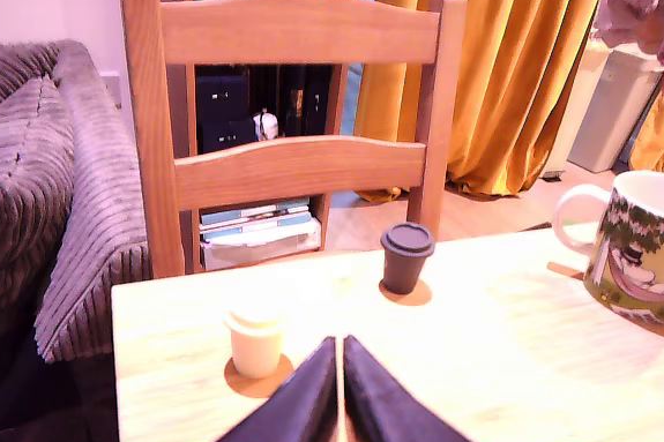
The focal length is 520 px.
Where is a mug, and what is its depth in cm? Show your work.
Location: (633, 277)
Edge pixels: (618, 175), (618, 313)
Span in pixels = 313 - 175 = 138 px
Actual span ≈ 9.6 cm
Distance = focal length · actual span / span in pixels = 520 · 9.6 / 138 = 36.2 cm
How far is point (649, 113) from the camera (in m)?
2.260
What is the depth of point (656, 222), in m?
0.324
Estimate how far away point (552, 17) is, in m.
1.662
